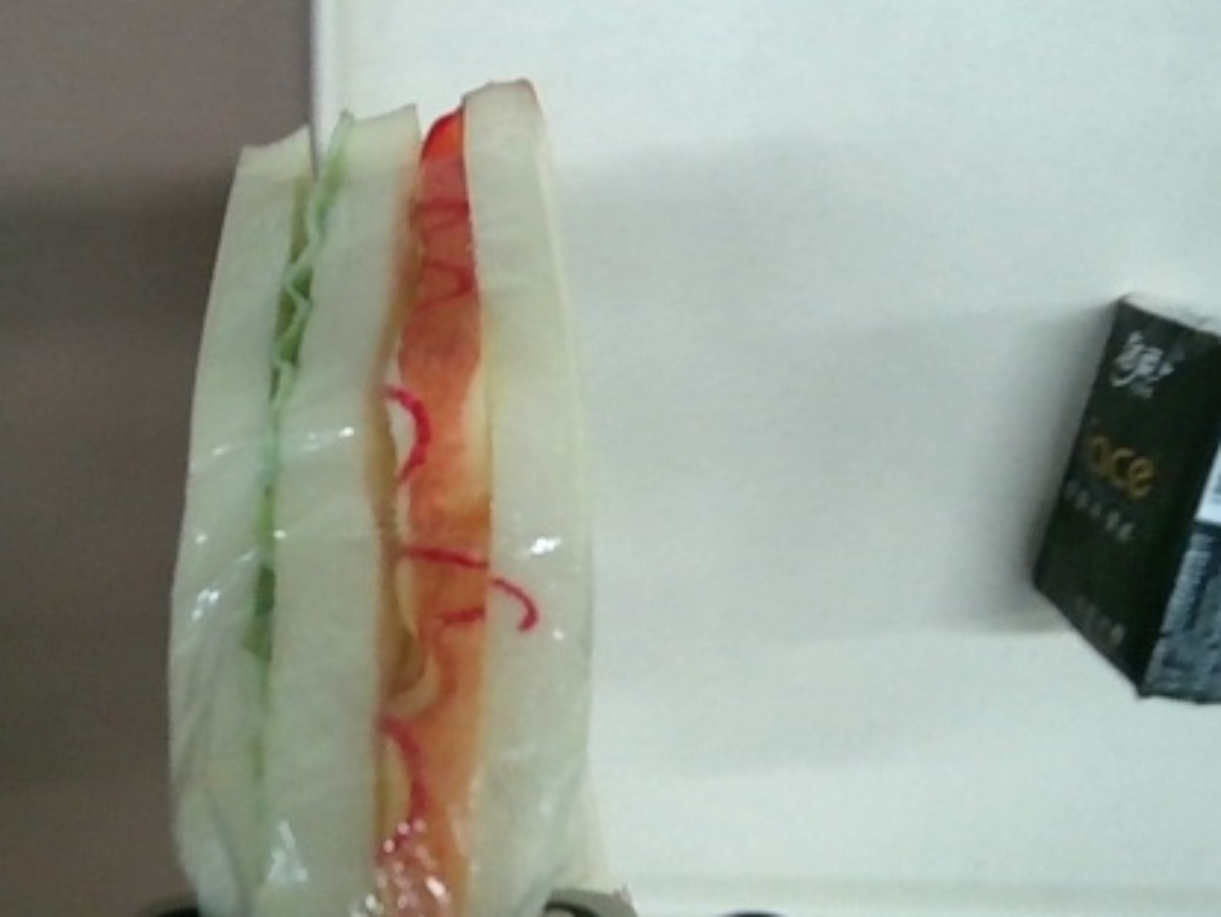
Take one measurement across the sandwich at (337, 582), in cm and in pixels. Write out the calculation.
True size ≈ 4.3 cm
Edge pixels: (175, 582), (591, 582)
Size in the image = 591 − 175 = 416 px
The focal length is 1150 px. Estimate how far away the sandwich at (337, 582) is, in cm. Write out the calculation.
Depth = focal length × true size / size in the image = 1150 × 4.3 / 416 = 11.9 cm
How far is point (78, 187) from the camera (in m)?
0.261
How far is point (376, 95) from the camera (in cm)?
25.5
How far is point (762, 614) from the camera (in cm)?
28.5
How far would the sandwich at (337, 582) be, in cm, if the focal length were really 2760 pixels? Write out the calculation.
Depth = focal length × true size / size in the image = 2760 × 4.3 / 416 = 28.5 cm
